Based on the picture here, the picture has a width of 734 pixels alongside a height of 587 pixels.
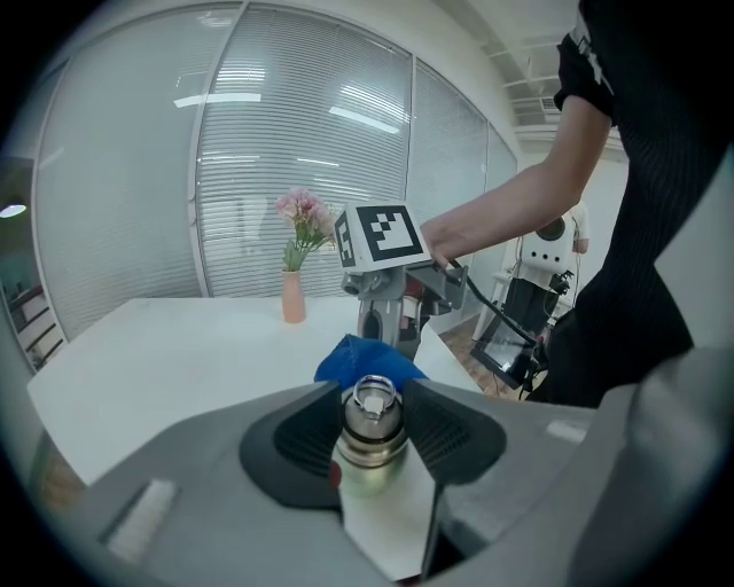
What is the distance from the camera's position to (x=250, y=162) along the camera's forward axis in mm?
534

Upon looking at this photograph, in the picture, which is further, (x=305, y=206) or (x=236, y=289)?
(x=236, y=289)

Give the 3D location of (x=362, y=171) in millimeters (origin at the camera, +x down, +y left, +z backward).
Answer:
(-645, 33, -795)

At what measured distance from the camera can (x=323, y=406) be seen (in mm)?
74

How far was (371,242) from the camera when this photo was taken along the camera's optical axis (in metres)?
0.13

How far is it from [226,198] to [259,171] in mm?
181

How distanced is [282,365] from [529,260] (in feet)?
4.03

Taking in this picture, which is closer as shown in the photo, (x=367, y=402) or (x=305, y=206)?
(x=367, y=402)

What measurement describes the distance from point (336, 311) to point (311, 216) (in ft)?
0.86

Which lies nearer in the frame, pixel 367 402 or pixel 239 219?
pixel 367 402

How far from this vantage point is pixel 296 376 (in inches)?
10.38

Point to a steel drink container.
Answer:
(367, 459)

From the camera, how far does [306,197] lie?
0.29m

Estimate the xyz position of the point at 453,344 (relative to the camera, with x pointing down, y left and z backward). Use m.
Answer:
(0.537, -0.896, -1.693)

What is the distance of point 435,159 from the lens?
971 mm

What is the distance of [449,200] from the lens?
1160mm

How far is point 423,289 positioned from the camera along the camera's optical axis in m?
0.15

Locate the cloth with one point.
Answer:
[357,358]

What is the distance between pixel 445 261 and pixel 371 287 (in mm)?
101
